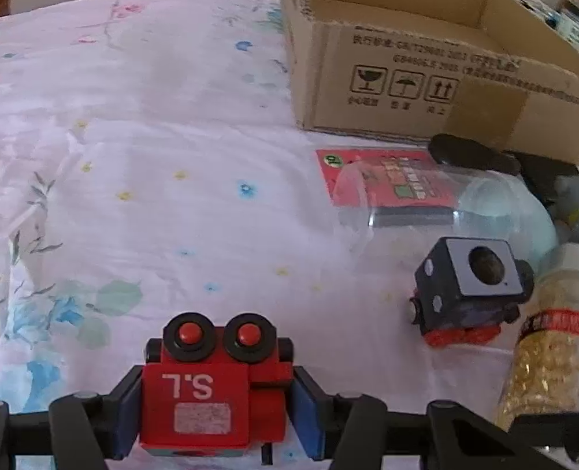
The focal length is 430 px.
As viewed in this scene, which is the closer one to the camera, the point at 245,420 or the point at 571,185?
the point at 245,420

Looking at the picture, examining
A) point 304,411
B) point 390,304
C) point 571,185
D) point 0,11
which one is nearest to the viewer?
point 304,411

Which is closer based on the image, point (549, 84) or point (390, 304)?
point (390, 304)

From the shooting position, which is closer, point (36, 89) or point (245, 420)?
point (245, 420)

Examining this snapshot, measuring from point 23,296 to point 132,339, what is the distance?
0.188ft

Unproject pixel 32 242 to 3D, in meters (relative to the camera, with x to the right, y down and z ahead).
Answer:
(-0.126, 0.002, 0.186)

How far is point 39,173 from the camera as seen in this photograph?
21.6 cm

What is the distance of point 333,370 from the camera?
0.561ft

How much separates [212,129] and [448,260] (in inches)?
6.47

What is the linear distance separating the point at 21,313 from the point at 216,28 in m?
0.304

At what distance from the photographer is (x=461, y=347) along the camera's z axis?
18.5 cm

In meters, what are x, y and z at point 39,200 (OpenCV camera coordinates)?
(-0.133, -0.021, 0.204)

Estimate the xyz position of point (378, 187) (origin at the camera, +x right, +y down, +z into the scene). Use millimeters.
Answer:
(48, -25, 227)

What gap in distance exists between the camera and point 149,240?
19.9 centimetres

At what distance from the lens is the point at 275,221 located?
21.7 centimetres

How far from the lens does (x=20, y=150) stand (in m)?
0.227

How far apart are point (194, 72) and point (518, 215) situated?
23.9cm

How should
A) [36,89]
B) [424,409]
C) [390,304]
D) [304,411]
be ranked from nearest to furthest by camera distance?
[304,411], [424,409], [390,304], [36,89]

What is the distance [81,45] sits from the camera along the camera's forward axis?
0.322 meters

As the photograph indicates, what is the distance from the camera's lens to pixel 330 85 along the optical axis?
0.790 ft

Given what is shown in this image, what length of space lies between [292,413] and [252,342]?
0.027 metres

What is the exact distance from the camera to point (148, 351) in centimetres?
13.9

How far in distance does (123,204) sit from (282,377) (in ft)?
0.428
